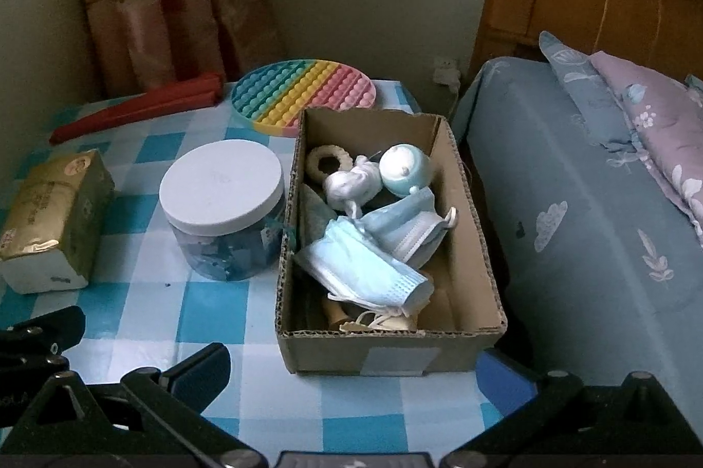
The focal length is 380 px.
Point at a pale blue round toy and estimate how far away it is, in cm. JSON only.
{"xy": [404, 168], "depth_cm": 30.2}
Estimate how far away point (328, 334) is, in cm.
19.8
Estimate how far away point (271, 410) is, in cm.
23.4
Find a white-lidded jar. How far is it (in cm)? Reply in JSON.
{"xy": [224, 216], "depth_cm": 24.5}
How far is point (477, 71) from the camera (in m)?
0.992
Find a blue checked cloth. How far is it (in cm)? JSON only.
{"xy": [172, 319], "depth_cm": 26.8}
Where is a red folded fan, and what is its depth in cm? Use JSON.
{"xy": [136, 112], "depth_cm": 42.3}
